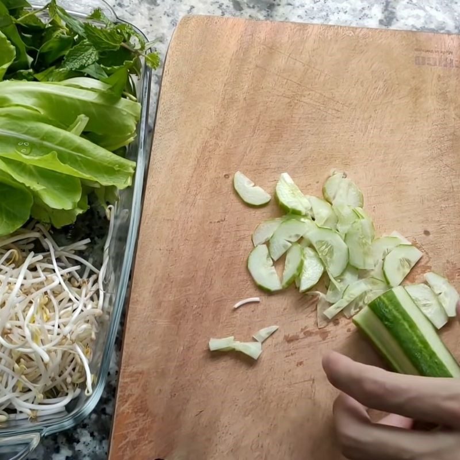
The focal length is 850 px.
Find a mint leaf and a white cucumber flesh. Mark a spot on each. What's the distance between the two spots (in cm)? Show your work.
Mint leaf: pixel (103, 38), depth ≈ 57.3 cm
White cucumber flesh: pixel (360, 244), depth ≈ 60.1 cm
Offset across the image ≈ 22.6 cm
Depth offset = 60.1 - 57.3 = 2.8 cm
Distance = √(offset across the image² + depth offset²) = √(22.6² + 2.8²) = 22.8 cm
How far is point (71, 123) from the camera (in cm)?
57.5
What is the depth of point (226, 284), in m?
0.593
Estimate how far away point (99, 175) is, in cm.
56.2
